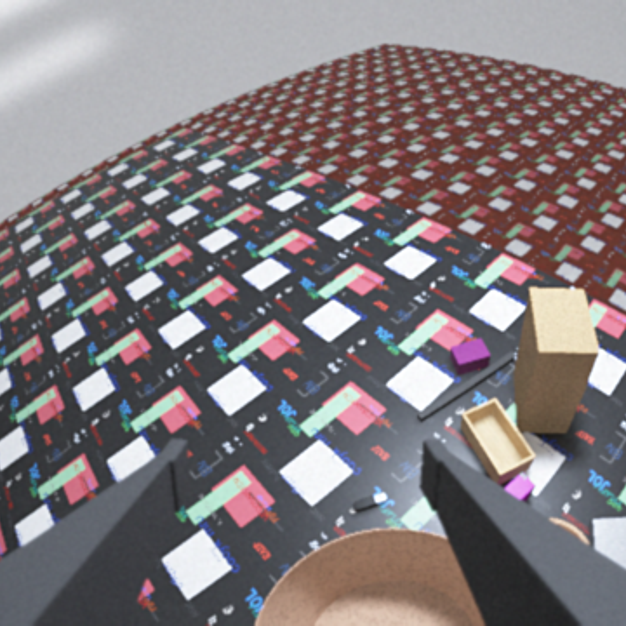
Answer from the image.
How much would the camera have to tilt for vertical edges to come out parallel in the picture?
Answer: 43 deg
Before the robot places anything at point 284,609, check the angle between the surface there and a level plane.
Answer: 78 deg
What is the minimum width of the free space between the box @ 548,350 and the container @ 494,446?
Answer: 11 millimeters
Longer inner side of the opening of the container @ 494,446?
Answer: 86 millimeters
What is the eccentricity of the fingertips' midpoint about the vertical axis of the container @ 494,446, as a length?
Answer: 249 millimeters
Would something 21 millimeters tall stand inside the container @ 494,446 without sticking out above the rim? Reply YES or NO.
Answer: YES
